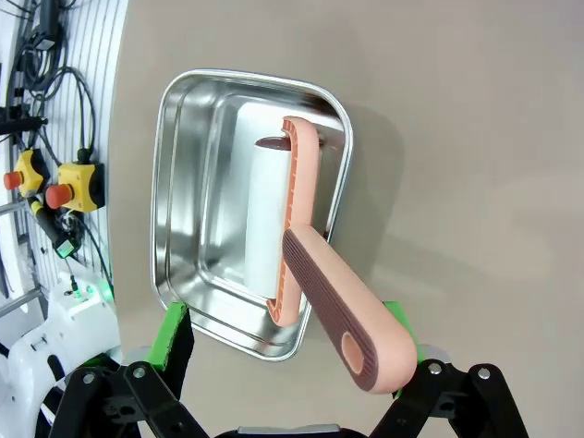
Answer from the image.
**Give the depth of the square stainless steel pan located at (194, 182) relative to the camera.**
10.0 inches

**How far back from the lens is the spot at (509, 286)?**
7.9 inches

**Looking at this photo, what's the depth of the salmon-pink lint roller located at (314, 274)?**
5.7 inches

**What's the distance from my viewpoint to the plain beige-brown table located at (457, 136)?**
7.6 inches

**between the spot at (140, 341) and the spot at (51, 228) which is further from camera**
the spot at (51, 228)

